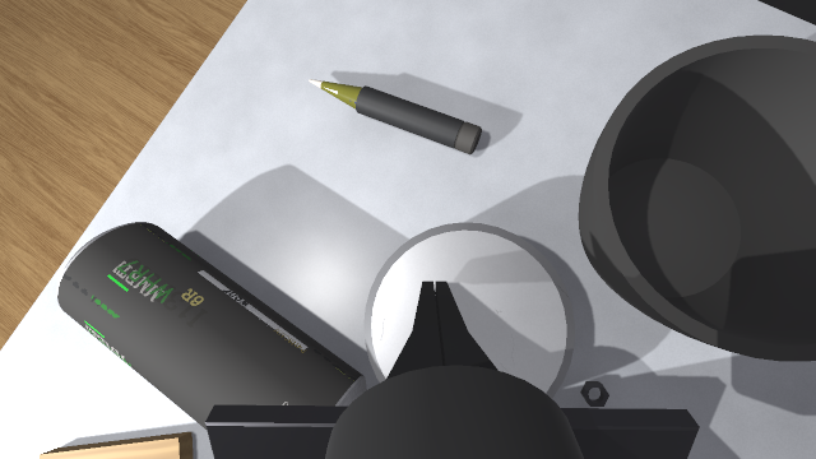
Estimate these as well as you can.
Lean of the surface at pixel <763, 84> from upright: 7 deg
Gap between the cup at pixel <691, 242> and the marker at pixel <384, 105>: 5.3 cm
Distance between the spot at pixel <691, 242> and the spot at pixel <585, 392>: 8.1 cm
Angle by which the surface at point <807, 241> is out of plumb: 12 deg
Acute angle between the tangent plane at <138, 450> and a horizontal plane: 1 deg
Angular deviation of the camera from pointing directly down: 12 deg
